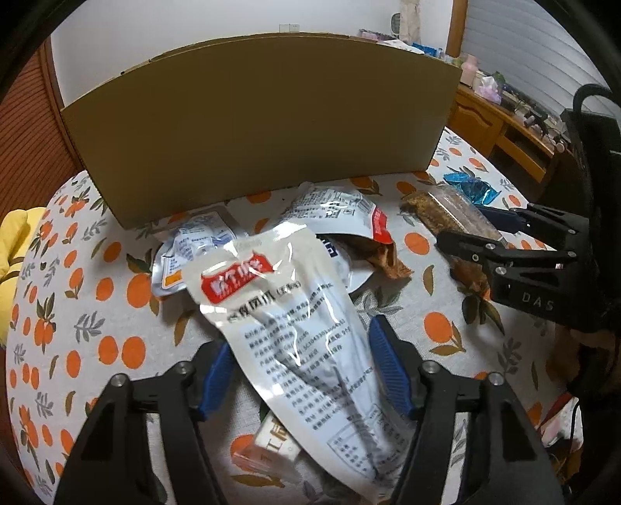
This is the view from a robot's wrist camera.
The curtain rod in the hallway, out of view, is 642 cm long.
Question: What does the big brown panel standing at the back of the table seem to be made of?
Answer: It seems to be made of cardboard.

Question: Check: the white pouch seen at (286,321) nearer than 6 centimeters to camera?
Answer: no

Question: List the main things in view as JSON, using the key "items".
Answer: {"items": ["food packets", "cardboard panel", "patterned tablecloth", "black gripper jaws", "window blind", "wooden furniture"]}

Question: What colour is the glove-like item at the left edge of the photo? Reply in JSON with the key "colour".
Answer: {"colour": "yellow"}

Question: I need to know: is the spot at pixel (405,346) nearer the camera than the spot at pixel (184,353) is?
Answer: yes

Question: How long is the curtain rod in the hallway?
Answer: The curtain rod in the hallway is 642 cm long.

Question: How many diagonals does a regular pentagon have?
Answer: Five diagonals

